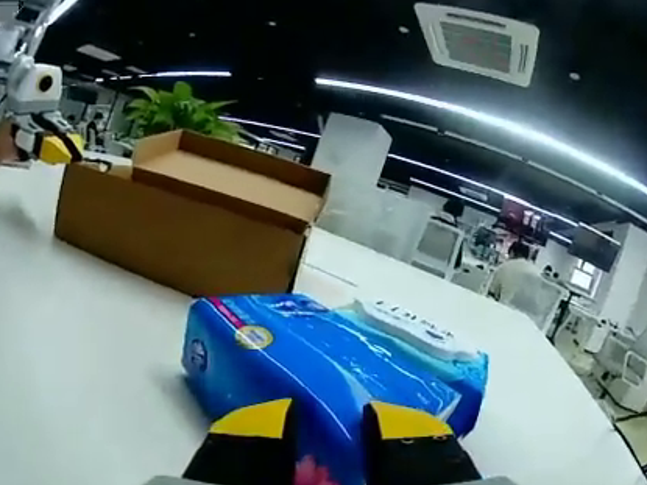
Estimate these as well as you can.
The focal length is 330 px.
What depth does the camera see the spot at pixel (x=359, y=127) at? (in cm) 531.4cm.
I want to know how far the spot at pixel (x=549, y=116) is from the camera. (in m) 2.773m.
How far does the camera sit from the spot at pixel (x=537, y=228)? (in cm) 279.2cm.
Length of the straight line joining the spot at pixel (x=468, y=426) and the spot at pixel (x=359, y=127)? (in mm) 5566mm.
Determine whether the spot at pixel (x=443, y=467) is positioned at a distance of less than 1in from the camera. No.
